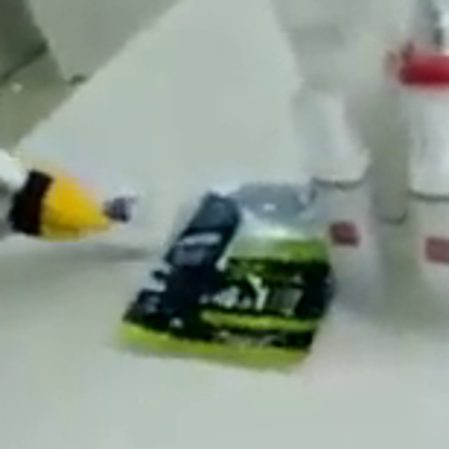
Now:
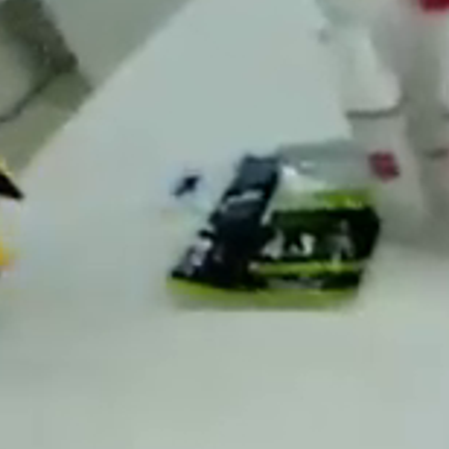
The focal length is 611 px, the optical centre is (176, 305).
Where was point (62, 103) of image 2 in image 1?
[33, 96]
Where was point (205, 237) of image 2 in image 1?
[159, 279]
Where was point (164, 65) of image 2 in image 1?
[136, 78]
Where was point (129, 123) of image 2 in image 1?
[96, 139]
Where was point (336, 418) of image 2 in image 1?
out of view
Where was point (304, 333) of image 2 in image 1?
[252, 389]
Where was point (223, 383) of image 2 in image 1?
[170, 431]
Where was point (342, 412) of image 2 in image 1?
out of view
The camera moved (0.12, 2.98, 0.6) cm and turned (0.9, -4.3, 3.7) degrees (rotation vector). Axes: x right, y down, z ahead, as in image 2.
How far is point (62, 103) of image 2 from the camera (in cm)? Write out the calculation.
In image 1: (33, 96)
Lens distortion: too large to triangulate
Depth by eye: about 327.3 cm
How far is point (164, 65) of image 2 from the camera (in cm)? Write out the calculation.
In image 1: (136, 78)
Lens distortion: too large to triangulate
Depth by eye: about 69.6 cm
